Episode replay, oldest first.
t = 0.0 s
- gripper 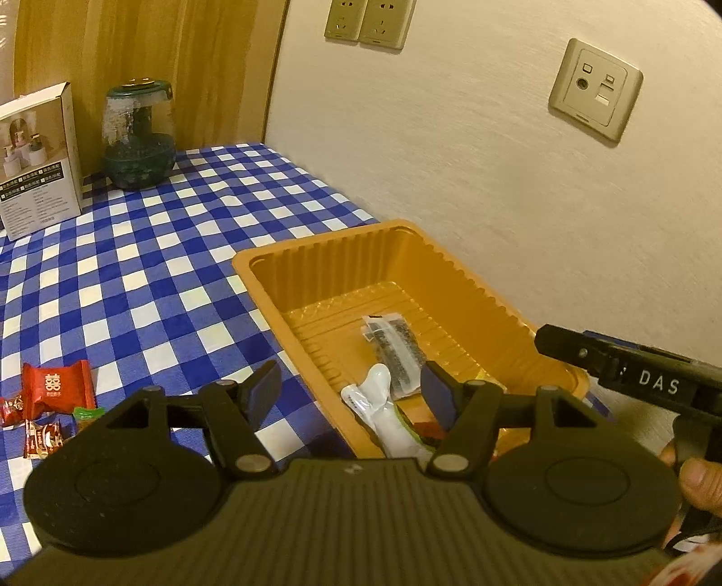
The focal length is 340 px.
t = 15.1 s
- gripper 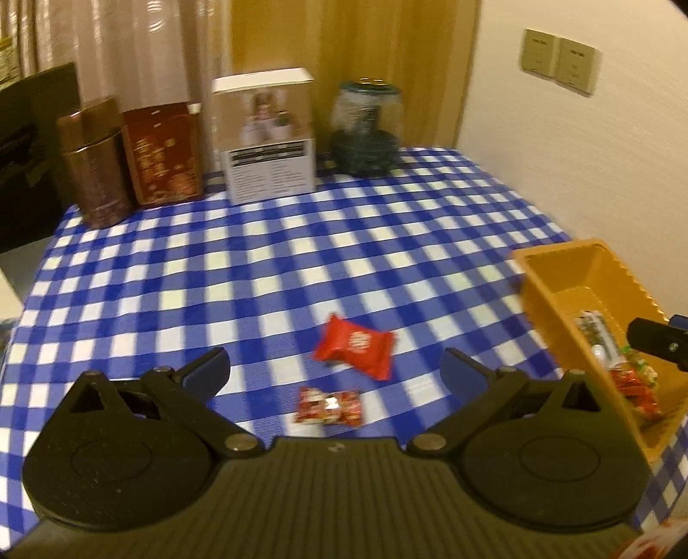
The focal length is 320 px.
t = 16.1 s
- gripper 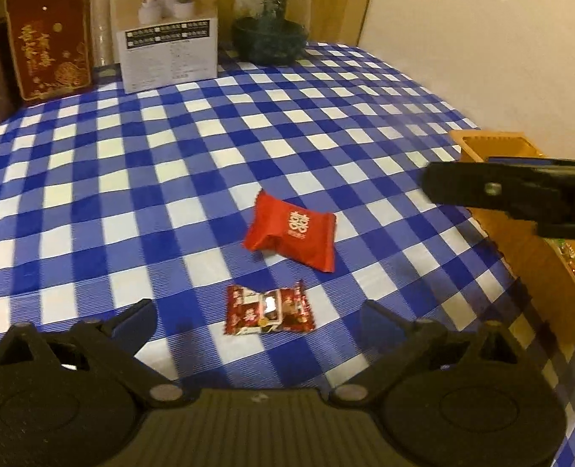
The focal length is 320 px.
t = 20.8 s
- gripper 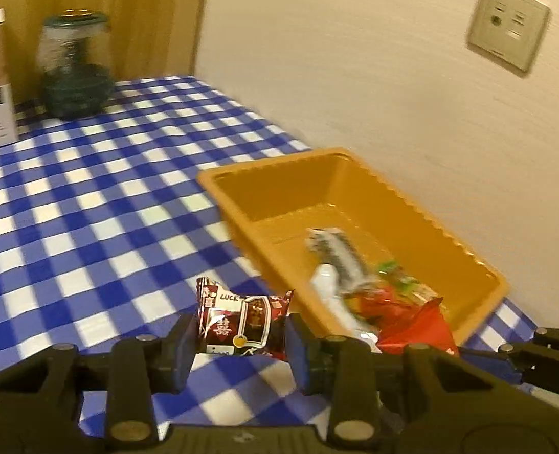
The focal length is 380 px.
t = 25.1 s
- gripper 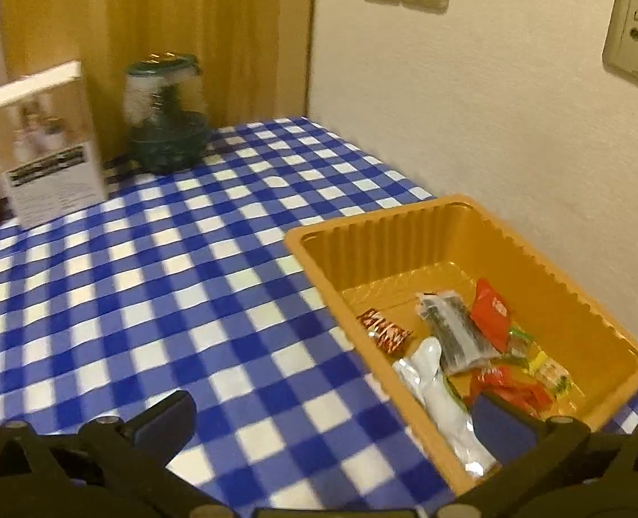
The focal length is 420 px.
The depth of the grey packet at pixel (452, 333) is 327 mm.
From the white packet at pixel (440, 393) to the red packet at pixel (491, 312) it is 103 mm.
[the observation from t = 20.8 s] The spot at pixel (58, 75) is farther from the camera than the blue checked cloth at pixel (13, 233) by 135 mm.
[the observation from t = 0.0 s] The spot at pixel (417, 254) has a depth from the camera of 364 mm.
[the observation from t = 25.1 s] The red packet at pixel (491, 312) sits 342 mm from the camera.
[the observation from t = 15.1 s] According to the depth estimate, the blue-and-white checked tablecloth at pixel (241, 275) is 357 mm from the camera.
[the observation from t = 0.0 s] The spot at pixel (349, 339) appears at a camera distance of 312 mm.
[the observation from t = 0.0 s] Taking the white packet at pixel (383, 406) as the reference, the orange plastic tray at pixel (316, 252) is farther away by 78 mm.
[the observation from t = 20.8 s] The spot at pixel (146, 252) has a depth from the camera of 351 mm.
